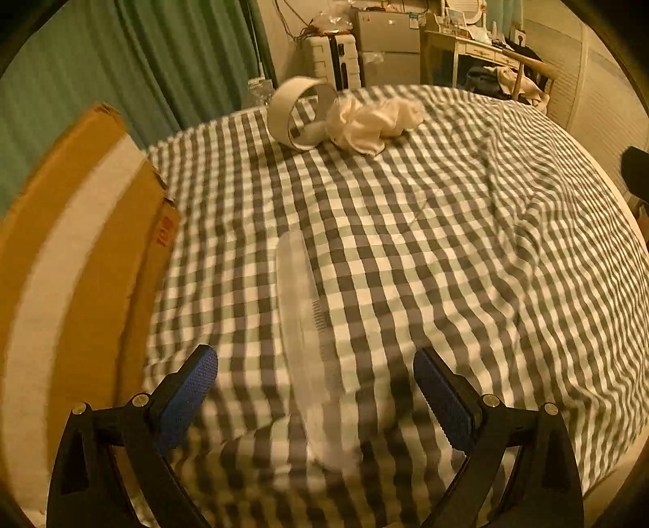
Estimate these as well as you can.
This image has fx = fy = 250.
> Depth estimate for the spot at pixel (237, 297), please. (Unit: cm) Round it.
About 17 cm from the camera.
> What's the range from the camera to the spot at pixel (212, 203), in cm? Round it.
It's about 22 cm away.
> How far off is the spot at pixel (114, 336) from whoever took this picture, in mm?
The spot at pixel (114, 336) sits about 119 mm away.
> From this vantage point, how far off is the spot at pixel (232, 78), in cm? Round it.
Roughly 129 cm from the viewpoint.
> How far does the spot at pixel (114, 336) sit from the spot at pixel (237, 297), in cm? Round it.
My estimate is 9 cm.
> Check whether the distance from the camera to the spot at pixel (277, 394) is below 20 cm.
yep
